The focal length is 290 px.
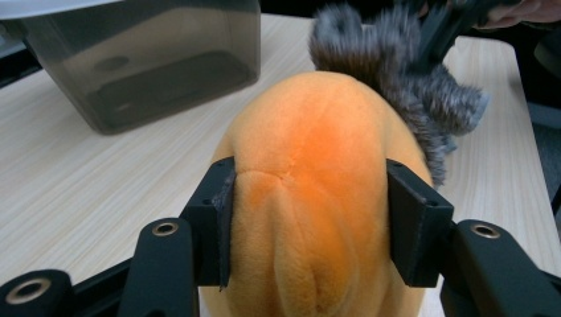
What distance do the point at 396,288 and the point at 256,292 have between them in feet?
0.145

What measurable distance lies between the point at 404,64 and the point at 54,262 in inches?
9.99

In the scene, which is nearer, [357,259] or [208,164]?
[357,259]

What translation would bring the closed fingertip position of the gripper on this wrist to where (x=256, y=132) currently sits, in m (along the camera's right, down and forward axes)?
(-0.017, -0.016, -0.021)

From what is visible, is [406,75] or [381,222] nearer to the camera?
[381,222]

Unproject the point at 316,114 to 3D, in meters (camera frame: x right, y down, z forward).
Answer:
(0.011, -0.014, 0.090)

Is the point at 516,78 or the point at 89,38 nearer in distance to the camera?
the point at 89,38

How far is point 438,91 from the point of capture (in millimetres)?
144

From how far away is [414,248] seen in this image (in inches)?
2.93

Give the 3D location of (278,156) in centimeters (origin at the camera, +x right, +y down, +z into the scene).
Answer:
(-0.1, -0.1, 8.5)

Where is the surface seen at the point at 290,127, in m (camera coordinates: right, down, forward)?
(0.003, -0.010, 0.089)

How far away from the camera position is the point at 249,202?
8.2 centimetres

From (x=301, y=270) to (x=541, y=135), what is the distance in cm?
158.1

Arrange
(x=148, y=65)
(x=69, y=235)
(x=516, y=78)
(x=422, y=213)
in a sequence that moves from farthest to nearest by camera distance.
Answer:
(x=516, y=78)
(x=148, y=65)
(x=69, y=235)
(x=422, y=213)

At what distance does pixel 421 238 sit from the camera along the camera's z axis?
0.073m

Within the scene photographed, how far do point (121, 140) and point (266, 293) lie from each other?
0.267 meters

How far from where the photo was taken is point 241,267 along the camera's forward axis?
0.263 ft

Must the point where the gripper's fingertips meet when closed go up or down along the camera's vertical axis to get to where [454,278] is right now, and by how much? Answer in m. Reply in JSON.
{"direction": "down", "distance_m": 0.022}

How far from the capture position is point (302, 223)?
7.5 cm

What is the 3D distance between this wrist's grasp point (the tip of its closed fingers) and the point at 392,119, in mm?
43

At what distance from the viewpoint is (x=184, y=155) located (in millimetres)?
268

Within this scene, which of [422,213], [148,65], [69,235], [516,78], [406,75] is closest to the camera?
[422,213]

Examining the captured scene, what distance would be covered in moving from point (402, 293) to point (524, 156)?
23.9 centimetres

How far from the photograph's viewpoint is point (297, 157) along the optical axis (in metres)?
0.083

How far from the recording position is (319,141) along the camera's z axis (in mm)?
85

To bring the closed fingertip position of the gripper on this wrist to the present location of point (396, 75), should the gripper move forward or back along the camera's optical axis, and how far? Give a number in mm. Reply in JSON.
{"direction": "forward", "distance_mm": 28}

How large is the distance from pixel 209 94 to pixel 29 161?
183mm
